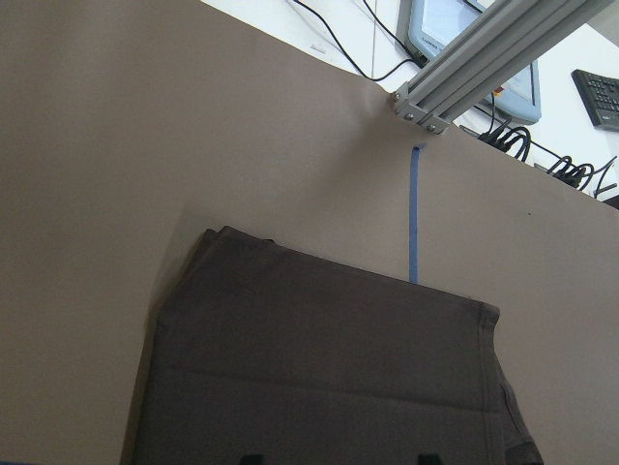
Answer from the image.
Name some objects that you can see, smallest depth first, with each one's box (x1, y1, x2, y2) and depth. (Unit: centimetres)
1. dark brown folded cloth: [133, 227, 542, 465]; 34.4 cm
2. blue tape strip: [409, 145, 424, 284]; 49.9 cm
3. black keyboard: [572, 70, 619, 132]; 102.9 cm

